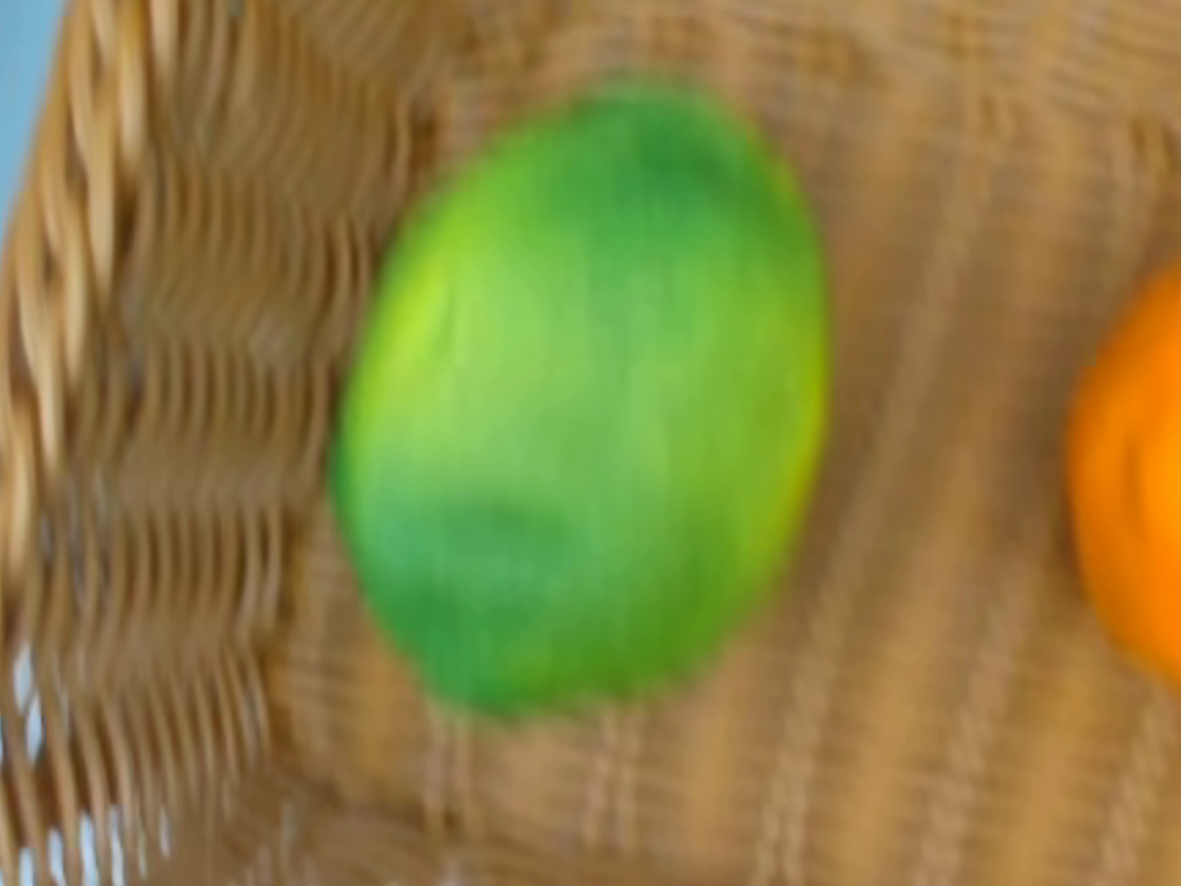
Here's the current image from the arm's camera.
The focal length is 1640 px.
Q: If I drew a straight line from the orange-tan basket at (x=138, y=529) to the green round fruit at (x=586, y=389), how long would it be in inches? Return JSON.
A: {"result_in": 2.4}
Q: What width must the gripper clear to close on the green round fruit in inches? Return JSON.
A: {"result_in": 2.4}
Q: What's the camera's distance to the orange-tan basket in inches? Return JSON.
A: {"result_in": 8.2}
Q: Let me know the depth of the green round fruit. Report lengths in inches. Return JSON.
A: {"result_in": 7.5}
